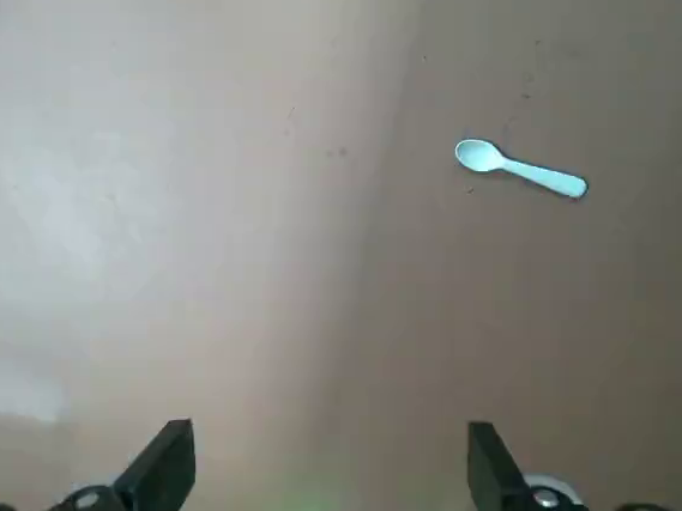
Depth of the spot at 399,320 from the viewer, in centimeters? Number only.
57
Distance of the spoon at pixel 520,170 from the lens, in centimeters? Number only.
52
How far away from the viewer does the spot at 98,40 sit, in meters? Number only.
0.52
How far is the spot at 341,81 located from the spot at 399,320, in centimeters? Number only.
29
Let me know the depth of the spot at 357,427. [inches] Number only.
24
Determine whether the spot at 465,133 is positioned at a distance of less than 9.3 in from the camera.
no
